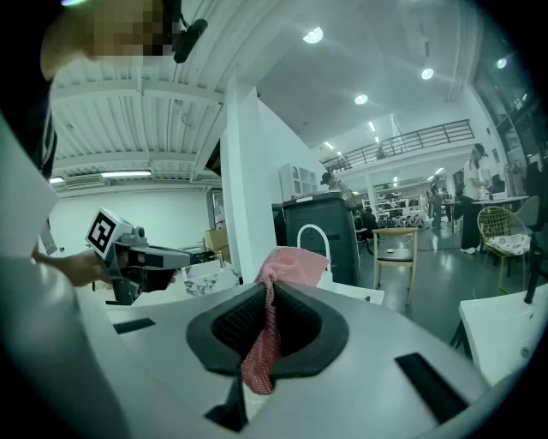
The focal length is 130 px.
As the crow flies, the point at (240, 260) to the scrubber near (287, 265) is 102 centimeters.
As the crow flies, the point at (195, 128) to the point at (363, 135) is 606 centimeters.
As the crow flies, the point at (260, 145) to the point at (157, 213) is 389 centimeters.
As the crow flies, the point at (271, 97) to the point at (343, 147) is 408 centimeters.
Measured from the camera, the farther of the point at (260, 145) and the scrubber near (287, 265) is the point at (260, 145).
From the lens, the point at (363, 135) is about 427 centimeters away.
